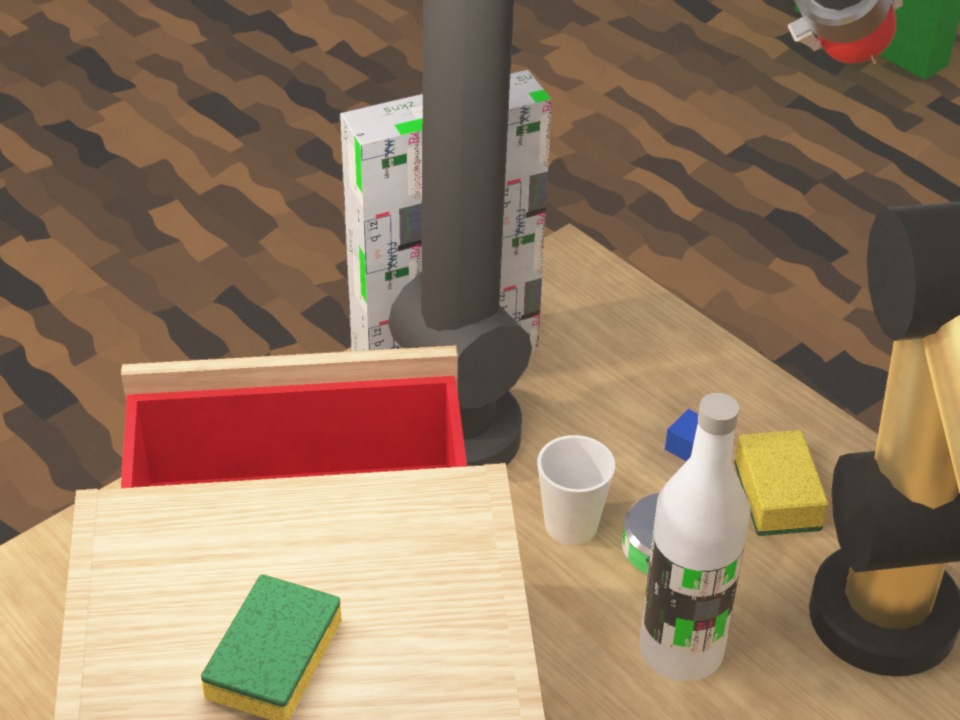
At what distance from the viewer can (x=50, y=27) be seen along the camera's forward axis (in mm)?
3654

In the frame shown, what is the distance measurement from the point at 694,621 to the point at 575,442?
231 mm

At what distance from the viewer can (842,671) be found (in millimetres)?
1507

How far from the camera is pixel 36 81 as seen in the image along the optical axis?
3506 mm

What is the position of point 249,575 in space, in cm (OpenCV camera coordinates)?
(-16.1, 15.1, 119.4)

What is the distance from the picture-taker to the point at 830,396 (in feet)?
9.406

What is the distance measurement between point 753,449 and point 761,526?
0.080 meters

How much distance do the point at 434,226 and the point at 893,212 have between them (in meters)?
0.408

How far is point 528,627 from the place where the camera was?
1.165 m

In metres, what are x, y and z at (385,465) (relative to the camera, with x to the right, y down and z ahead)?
(-0.081, 0.090, 1.457)

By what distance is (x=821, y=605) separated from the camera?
1.518 m

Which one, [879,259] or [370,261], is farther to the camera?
[370,261]

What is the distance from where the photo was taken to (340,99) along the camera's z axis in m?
3.476

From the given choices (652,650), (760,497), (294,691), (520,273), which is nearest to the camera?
(294,691)

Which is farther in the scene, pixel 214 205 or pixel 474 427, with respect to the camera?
pixel 214 205

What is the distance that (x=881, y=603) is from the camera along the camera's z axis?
1.482m

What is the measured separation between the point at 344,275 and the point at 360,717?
6.592 feet
